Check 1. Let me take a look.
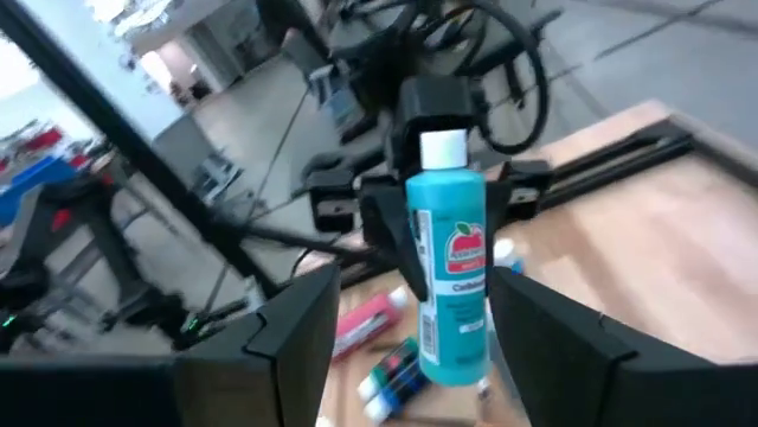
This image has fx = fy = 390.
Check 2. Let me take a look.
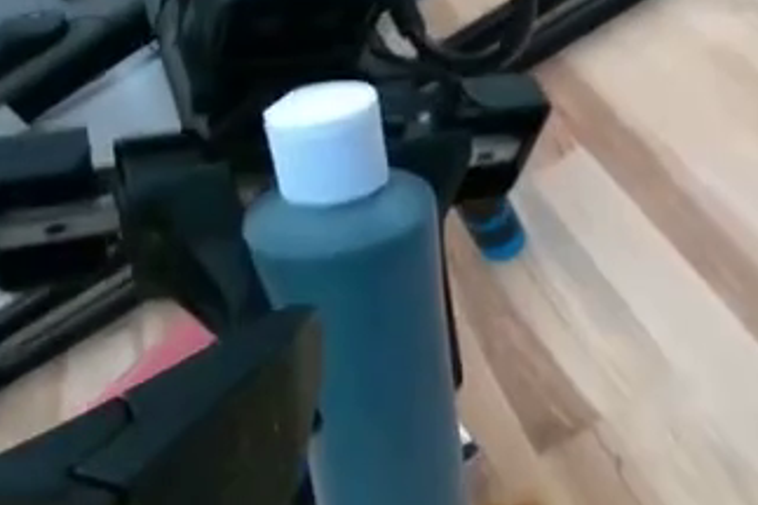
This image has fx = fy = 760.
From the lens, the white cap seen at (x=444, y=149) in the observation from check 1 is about 9 in away.
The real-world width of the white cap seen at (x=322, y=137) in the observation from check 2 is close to 1 in.
